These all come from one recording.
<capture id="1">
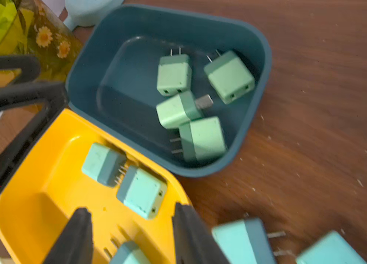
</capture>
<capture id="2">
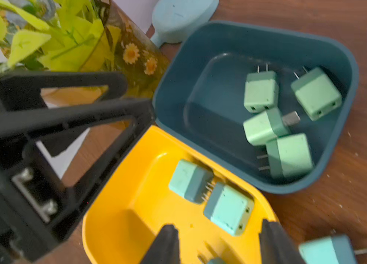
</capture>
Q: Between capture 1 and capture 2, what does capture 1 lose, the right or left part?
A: left
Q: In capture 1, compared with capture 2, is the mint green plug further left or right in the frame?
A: left
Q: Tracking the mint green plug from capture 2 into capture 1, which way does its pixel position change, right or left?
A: left
